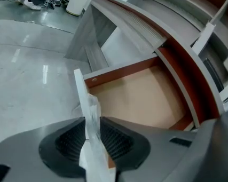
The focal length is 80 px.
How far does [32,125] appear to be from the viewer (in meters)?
0.354

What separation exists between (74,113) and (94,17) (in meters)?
0.830

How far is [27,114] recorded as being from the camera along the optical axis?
1.148 ft

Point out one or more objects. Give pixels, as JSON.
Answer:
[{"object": "small thin white packet", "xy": [90, 109]}]

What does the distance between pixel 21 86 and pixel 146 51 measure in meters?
0.801

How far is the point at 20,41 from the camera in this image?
13.48 inches

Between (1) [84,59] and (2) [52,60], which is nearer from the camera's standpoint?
(2) [52,60]

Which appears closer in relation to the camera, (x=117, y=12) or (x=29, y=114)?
(x=117, y=12)

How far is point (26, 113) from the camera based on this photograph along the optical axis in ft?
1.147

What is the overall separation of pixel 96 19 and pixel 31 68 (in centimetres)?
73.9

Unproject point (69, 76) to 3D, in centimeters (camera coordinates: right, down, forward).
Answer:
(-44.6, -14.4, 72.2)

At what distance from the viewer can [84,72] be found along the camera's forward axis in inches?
34.57

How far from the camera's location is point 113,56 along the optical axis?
0.792 m

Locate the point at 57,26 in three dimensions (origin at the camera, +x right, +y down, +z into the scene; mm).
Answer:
(-532, -647, 508)

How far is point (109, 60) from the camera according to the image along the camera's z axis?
823mm

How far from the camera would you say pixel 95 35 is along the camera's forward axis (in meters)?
0.655

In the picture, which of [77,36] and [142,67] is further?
[77,36]

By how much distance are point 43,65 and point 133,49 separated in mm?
860
